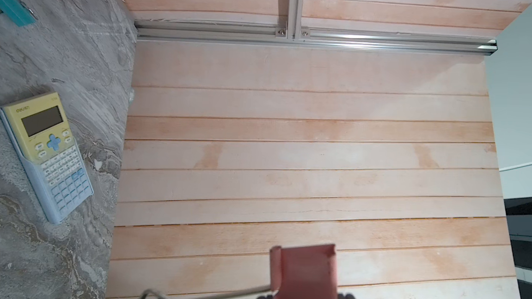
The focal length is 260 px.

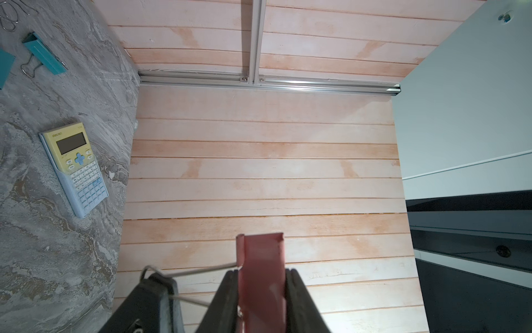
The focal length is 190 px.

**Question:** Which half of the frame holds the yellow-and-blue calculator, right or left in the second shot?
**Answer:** Left.

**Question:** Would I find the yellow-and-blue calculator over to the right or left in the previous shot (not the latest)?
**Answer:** Left.

